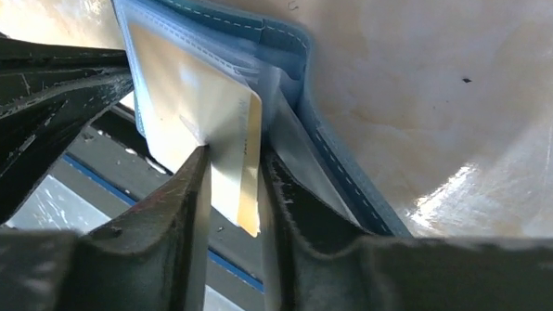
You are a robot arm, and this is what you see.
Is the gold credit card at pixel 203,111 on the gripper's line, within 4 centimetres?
yes

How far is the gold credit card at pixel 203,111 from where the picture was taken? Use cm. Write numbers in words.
thirteen centimetres

